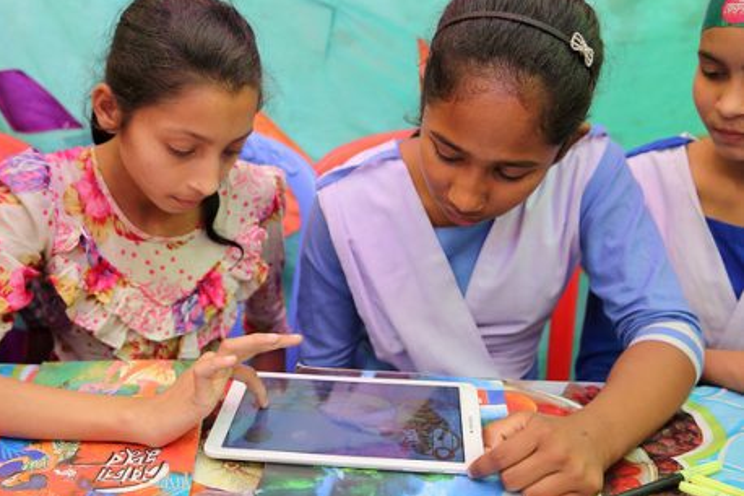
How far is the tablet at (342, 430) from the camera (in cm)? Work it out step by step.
Edge pixels: (216, 416), (482, 428)
Physical size: about 26.1 cm
Size in pixels = sqrt((482 - 216)^2 + (428 - 416)^2) = 266 px
Focal length: about 850 px
Depth = focal length * physical size / size in pixels = 850 * 26.1 / 266 = 83.4 cm
